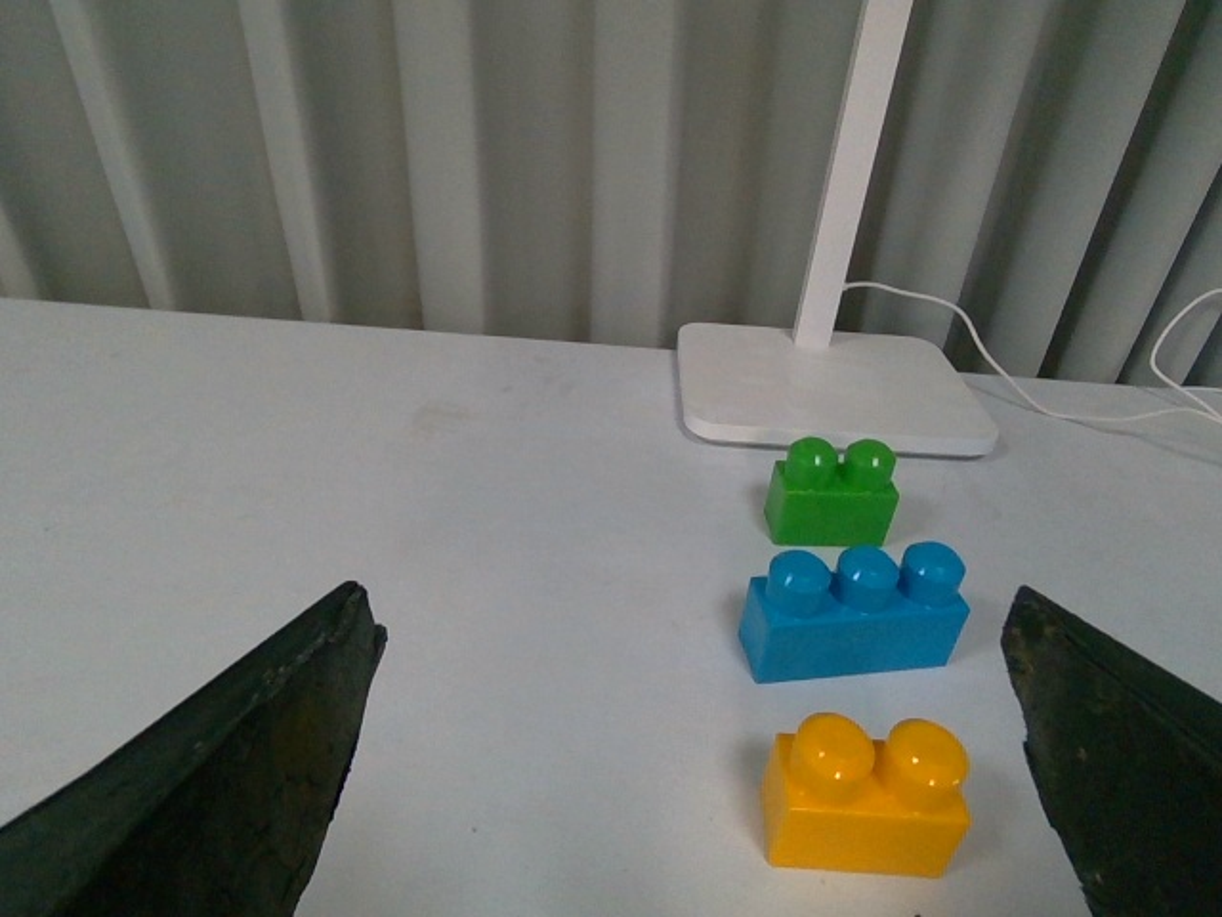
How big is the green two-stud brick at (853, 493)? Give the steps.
True span ≈ 6.7 cm
Opposite edges: (771, 490), (898, 495)
Apparent span = √((898 - 771)² + (495 - 490)²) = 127 px
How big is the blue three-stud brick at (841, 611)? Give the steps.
True span ≈ 9.9 cm
Opposite edges: (741, 621), (964, 599)
Apparent span = √((964 - 741)² + (621 - 599)²) = 224 px
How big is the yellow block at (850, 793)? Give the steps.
True span ≈ 6.7 cm
Opposite edges: (763, 787), (965, 801)
Apparent span = √((965 - 763)² + (801 - 787)²) = 202 px
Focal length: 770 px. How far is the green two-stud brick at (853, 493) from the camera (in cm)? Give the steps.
Distance from the camera = focal length · true span / apparent span = 770 · 6.7 / 127 = 40.6 cm
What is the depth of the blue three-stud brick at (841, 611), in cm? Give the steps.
Distance from the camera = focal length · true span / apparent span = 770 · 9.9 / 224 = 34.0 cm
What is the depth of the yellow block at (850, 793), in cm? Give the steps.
Distance from the camera = focal length · true span / apparent span = 770 · 6.7 / 202 = 25.5 cm
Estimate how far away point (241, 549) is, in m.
0.407
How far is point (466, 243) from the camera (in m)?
0.636
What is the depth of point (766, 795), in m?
0.280
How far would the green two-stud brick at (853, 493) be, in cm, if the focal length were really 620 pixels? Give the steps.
Distance from the camera = focal length · true span / apparent span = 620 · 6.7 / 127 = 32.7 cm
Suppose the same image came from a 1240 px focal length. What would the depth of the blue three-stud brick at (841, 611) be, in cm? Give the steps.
Distance from the camera = focal length · true span / apparent span = 1240 · 9.9 / 224 = 54.8 cm
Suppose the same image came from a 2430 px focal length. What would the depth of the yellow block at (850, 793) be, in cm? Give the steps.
Distance from the camera = focal length · true span / apparent span = 2430 · 6.7 / 202 = 80.6 cm
